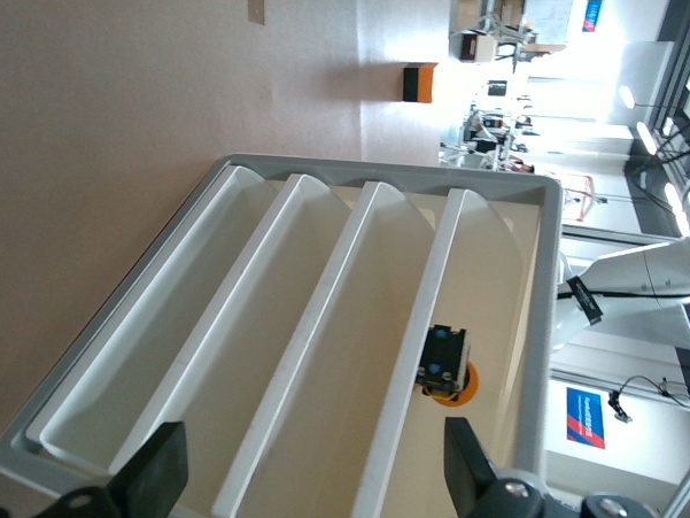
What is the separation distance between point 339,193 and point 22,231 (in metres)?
0.221

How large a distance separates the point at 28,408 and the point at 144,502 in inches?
7.99

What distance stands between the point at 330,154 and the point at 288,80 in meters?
0.157

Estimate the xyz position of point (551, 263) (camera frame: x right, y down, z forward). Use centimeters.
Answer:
(12.6, 0.3, 27.0)

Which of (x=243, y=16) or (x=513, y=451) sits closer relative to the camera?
(x=513, y=451)

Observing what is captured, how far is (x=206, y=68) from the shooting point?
373mm

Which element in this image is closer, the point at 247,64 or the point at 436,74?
the point at 247,64

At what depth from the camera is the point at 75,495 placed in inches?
4.08

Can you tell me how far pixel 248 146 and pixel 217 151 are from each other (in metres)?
0.052

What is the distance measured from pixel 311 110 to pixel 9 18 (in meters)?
0.369

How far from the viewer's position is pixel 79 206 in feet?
0.929

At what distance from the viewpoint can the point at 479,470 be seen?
0.380 ft

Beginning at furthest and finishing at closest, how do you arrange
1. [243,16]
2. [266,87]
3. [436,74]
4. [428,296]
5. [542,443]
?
1. [436,74]
2. [266,87]
3. [243,16]
4. [428,296]
5. [542,443]

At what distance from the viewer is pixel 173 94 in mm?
344

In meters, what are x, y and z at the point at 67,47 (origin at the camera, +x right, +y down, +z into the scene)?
(-0.163, -0.124, 0.260)

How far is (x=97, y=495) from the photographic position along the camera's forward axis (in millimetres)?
106

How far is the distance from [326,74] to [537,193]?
0.376 metres

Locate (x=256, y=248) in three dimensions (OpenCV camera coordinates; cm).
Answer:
(-6.4, -0.7, 32.1)

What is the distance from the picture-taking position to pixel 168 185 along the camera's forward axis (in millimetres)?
352

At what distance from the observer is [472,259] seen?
358 millimetres

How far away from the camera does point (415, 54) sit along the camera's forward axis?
1016mm

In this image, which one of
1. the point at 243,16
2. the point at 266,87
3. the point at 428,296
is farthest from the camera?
the point at 266,87
